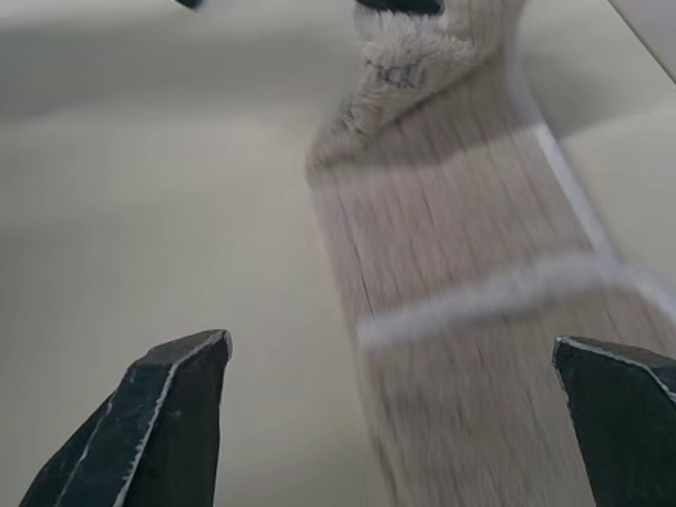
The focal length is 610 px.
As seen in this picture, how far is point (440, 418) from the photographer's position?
21.4 cm

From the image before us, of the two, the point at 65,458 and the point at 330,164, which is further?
the point at 330,164

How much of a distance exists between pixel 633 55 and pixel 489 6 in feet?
0.297

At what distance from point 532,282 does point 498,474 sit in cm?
7.7

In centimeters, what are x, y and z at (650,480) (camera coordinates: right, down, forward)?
(3.9, 2.9, 7.4)

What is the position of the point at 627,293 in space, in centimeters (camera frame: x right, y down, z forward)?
(11.3, 1.6, 23.4)

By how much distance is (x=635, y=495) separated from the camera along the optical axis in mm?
78

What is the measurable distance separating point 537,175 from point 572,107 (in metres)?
0.048

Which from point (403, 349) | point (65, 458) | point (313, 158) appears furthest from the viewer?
point (313, 158)

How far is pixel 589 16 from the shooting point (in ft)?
1.088

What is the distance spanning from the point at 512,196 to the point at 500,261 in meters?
0.035

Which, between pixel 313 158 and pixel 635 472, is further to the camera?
pixel 313 158

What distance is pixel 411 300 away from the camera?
0.787ft

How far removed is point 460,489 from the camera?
0.201 meters

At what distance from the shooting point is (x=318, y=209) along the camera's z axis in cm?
27.1

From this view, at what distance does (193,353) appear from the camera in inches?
3.33

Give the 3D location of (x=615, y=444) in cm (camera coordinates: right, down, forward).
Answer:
(3.9, 2.7, 8.3)

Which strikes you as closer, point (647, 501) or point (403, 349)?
point (647, 501)

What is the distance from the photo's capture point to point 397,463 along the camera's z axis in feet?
0.681

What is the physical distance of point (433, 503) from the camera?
7.85 inches

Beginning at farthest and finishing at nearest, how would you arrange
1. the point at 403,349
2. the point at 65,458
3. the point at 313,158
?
the point at 313,158, the point at 403,349, the point at 65,458

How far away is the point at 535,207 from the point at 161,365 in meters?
0.215

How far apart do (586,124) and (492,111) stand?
1.74 inches
